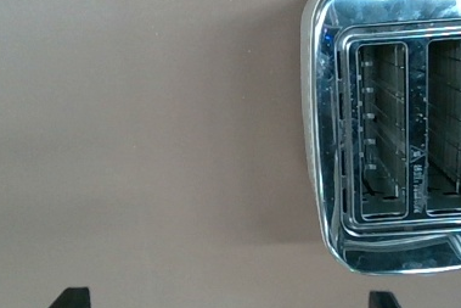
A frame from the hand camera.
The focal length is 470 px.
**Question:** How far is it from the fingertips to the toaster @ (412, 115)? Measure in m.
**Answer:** Approximately 0.241 metres

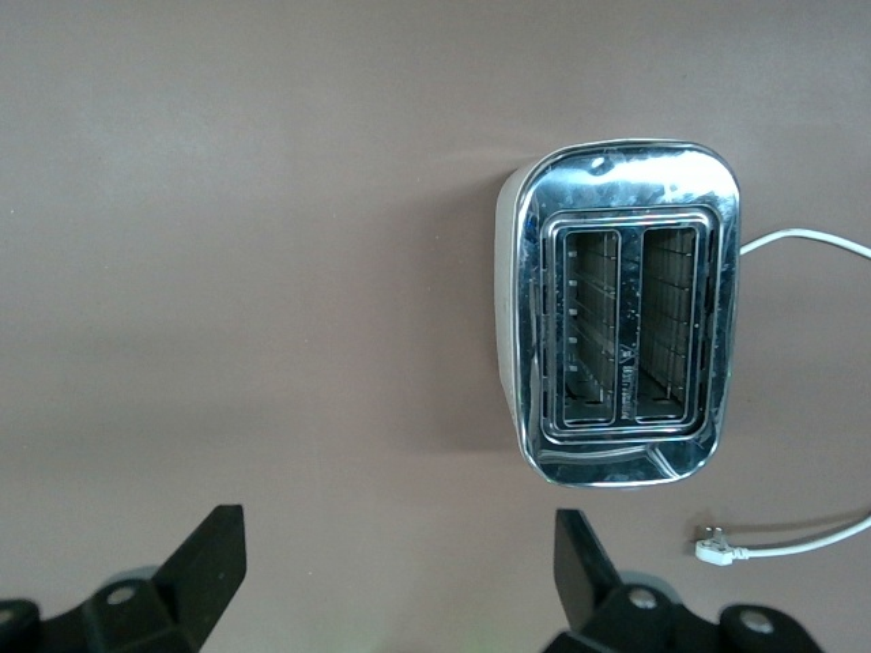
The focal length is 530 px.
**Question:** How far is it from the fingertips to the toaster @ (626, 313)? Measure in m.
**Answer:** Approximately 0.252 metres

